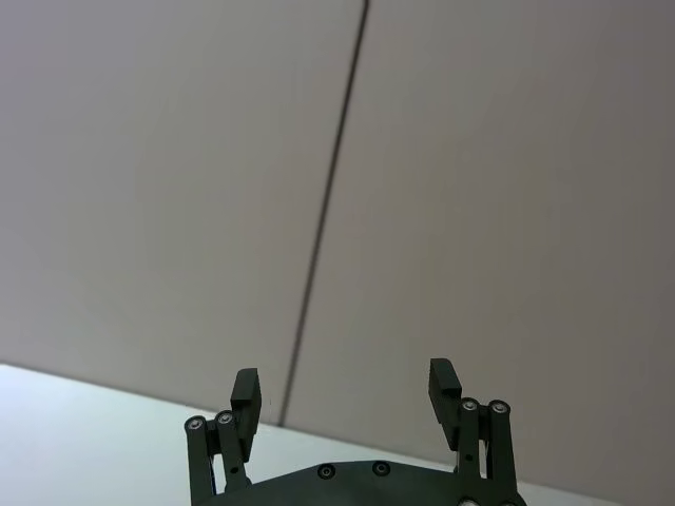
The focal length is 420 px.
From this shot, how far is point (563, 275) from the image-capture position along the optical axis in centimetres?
32.6

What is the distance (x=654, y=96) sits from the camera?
0.921 feet

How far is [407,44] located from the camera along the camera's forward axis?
0.945 ft

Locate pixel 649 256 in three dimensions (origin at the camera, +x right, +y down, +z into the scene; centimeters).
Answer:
(24.1, 0.3, 31.5)

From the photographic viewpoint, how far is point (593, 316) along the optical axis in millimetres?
334

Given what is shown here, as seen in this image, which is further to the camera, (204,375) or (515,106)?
(204,375)

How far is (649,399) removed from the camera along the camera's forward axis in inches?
13.79

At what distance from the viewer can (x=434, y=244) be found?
1.080 ft

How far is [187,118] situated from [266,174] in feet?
0.241

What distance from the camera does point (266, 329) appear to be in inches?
14.47

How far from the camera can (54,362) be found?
15.79 inches

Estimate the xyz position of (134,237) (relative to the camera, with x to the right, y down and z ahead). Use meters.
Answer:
(-0.170, -0.013, 0.353)

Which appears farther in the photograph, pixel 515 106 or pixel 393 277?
pixel 393 277

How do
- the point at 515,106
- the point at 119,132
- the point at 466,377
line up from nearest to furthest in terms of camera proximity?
1. the point at 515,106
2. the point at 119,132
3. the point at 466,377

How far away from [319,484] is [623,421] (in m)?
0.380

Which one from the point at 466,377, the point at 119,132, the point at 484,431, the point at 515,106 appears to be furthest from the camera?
the point at 466,377

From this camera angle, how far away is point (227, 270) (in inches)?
13.93

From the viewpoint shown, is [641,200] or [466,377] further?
[466,377]

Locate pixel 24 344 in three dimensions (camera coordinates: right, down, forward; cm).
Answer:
(-30.0, 8.8, 39.9)

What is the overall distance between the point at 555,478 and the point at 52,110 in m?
0.542

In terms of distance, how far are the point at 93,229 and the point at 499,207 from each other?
0.335m

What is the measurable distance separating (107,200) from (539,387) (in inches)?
15.81
